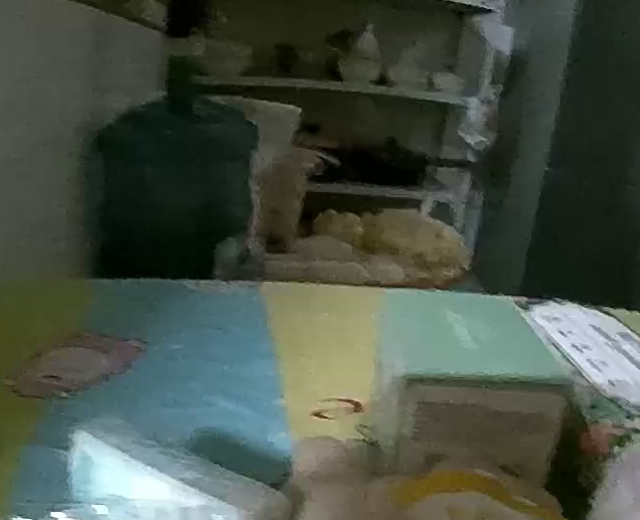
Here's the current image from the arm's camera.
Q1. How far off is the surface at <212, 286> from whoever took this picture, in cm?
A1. Approx. 45.2 centimeters.

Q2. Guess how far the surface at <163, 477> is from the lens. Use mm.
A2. Approx. 164 millimeters.

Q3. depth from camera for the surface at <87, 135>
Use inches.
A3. Approx. 34.3 inches.

